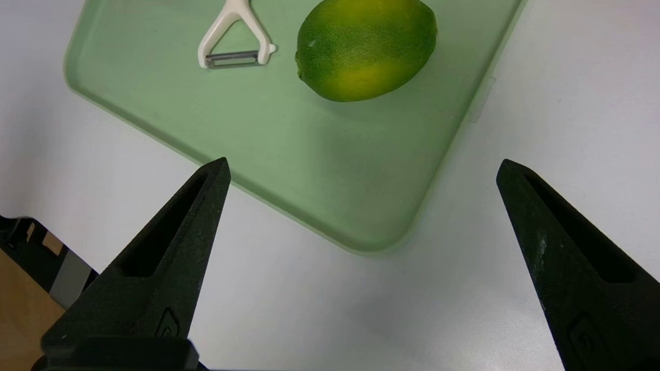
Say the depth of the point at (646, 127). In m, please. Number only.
0.191
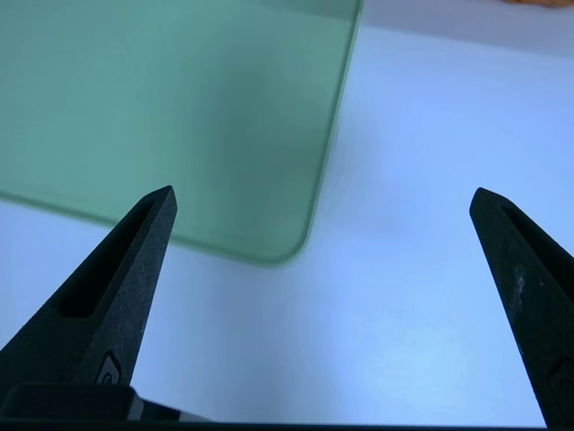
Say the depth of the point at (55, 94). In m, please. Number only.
0.369
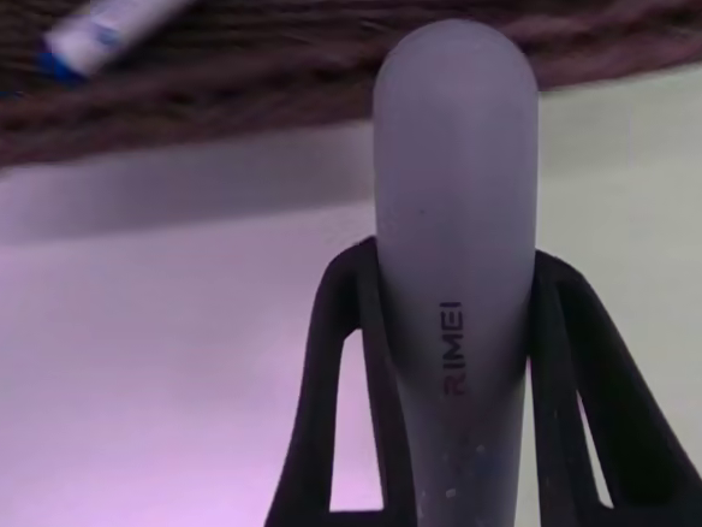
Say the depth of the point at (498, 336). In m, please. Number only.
0.118
